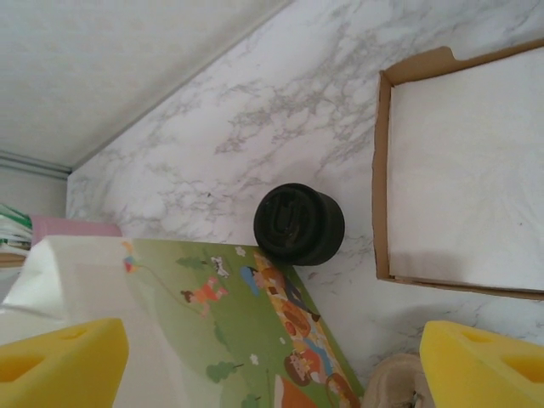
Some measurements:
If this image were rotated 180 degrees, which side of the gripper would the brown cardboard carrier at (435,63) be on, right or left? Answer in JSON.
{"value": "left"}

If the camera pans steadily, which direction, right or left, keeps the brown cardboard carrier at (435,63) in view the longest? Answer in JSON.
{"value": "right"}

